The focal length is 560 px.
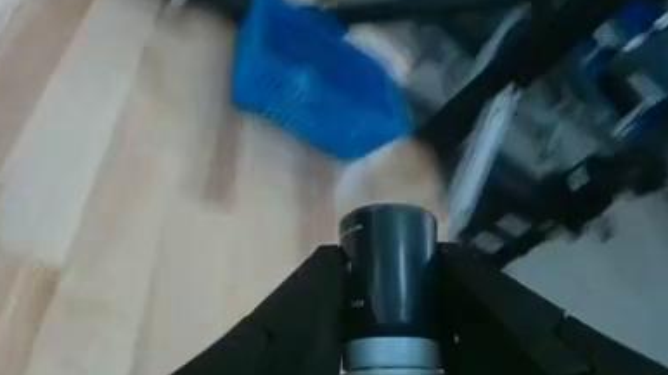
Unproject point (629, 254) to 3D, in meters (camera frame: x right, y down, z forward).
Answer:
(1.842, 0.420, 3.477)

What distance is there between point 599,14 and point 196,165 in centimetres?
39.3

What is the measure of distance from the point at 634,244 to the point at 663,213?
122.1 cm

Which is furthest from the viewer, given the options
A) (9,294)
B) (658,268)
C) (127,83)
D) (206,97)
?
(658,268)

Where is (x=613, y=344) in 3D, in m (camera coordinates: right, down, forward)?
(0.034, 0.019, 0.067)

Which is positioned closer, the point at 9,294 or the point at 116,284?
the point at 9,294

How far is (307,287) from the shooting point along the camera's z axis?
0.279ft

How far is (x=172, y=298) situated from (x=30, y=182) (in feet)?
0.310

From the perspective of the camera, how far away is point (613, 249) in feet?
11.029

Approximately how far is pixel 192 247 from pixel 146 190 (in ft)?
0.146

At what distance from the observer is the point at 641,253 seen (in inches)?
145.01

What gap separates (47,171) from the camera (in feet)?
0.984

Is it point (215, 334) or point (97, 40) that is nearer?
point (215, 334)

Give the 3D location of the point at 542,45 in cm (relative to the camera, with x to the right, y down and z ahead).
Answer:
(20.4, -13.9, 54.2)

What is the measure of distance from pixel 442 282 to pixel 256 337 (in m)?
0.039

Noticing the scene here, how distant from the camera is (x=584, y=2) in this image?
1.669 feet

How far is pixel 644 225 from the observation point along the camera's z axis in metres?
4.070

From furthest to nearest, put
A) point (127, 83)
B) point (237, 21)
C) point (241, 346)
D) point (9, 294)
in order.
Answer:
point (237, 21) > point (127, 83) > point (9, 294) > point (241, 346)

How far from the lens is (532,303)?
7.9 cm

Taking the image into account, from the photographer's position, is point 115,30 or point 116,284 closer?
point 116,284

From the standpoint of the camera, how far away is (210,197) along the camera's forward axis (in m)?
0.368

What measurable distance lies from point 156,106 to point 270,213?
10.8 cm

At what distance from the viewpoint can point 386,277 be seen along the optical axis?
0.315 feet
